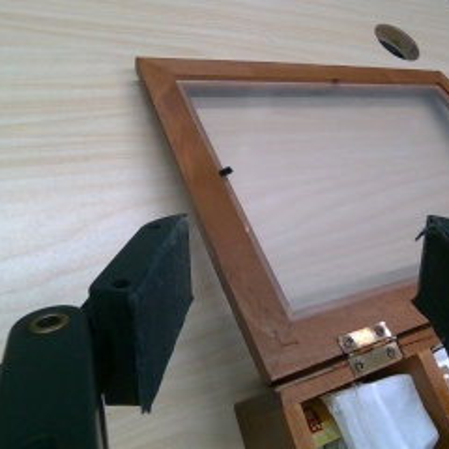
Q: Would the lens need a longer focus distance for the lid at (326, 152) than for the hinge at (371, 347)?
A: yes
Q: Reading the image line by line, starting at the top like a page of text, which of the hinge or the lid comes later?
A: the hinge
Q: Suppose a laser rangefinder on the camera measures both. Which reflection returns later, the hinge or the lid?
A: the lid
